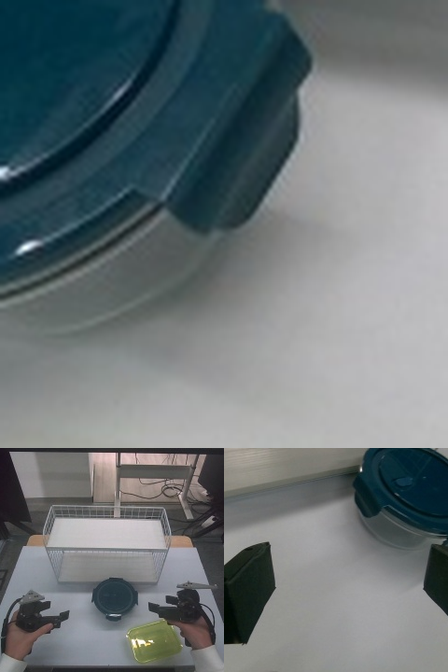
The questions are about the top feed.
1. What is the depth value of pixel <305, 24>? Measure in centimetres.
28.8
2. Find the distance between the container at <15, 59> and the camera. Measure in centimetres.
21.8
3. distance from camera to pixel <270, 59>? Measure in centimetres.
20.0
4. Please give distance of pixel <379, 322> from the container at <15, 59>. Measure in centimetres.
10.9
